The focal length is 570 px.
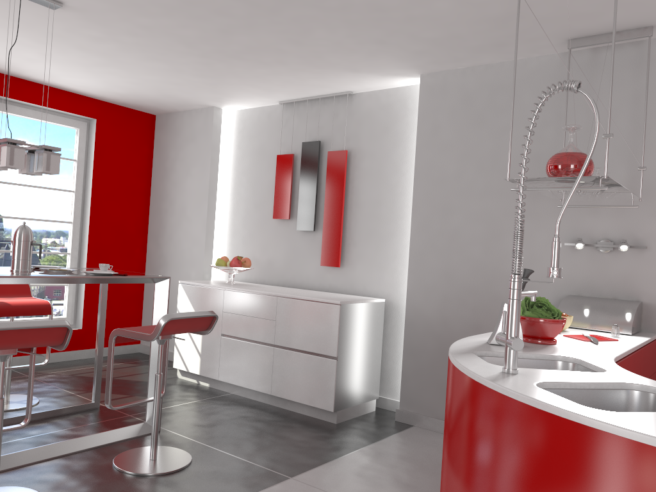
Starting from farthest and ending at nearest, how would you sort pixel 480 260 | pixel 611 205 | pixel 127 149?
pixel 127 149 → pixel 480 260 → pixel 611 205

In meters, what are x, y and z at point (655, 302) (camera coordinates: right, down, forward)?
(1.88, 0.32, 3.27)

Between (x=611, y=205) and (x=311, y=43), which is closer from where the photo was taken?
(x=611, y=205)

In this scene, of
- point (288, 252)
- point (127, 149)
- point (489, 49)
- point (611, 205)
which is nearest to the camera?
point (611, 205)

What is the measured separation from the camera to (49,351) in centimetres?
408

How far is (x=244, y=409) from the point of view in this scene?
4.29 meters

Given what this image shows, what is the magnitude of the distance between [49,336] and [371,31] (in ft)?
8.19

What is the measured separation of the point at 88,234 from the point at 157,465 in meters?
3.26

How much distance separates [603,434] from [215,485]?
215 cm

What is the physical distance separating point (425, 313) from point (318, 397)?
0.99 metres

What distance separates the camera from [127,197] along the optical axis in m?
6.00

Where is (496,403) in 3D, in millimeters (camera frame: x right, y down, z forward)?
(479, 450, 1619)

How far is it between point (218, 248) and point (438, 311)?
2629mm

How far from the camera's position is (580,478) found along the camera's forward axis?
1334 mm

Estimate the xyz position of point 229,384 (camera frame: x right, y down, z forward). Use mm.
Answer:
(-820, 1152, 4739)

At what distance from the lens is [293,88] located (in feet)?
16.0

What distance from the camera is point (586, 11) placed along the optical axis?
10.00ft

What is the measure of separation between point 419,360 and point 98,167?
12.3 ft

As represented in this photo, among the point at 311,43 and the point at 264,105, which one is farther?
the point at 264,105

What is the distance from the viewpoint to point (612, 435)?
4.18 ft

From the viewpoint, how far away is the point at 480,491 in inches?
65.6

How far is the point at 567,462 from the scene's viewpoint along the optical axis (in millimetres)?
1366
